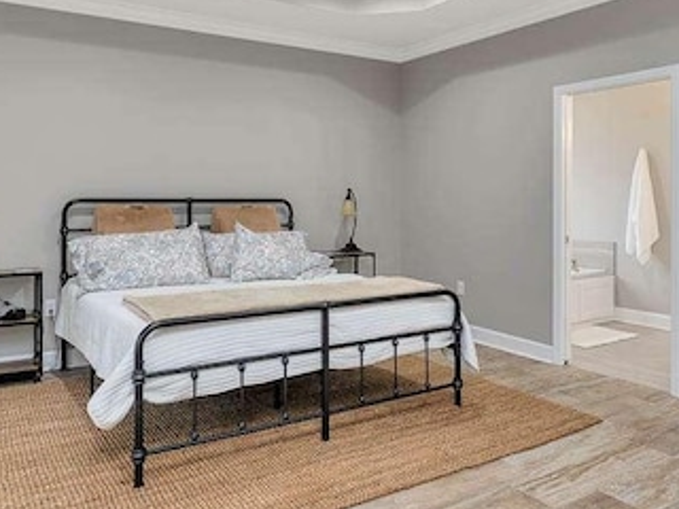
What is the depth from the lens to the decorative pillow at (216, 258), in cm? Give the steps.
Edge pixels: (218, 232), (218, 279)
Physical size parallel to the image plane ≈ 36.1 cm
Size in pixels = 279 - 232 = 47 px
Focal length ≈ 590 px
Depth = focal length · physical size / size in pixels = 590 · 36.1 / 47 = 453.2 cm
